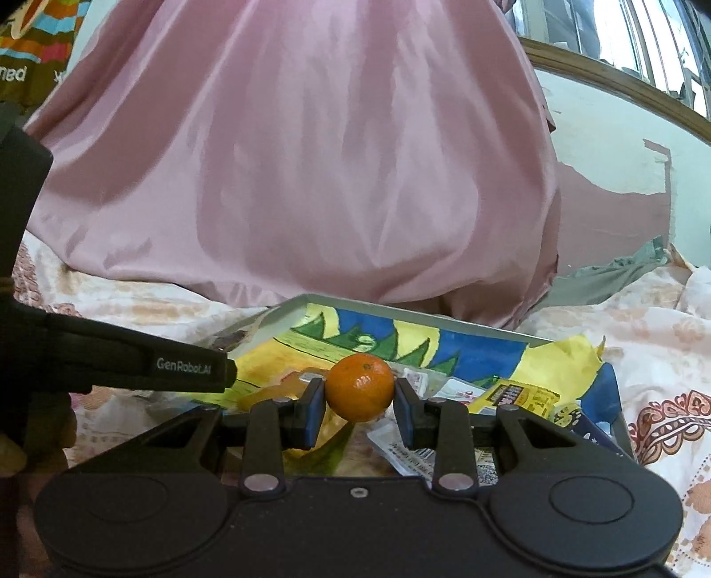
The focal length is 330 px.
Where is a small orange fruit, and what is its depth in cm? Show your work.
Position in the image: (361, 382)
Edge pixels: (359, 353), (359, 421)
Apparent size = 421 − 353 = 68 px
True size ≈ 2.9 cm
Distance = focal length × true size ÷ apparent size = 330 × 2.9 ÷ 68 = 14.1 cm
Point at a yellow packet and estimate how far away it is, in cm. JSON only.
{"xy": [507, 392], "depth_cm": 21.1}
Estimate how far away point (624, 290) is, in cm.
40.4
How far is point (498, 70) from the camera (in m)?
0.340
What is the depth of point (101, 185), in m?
0.467
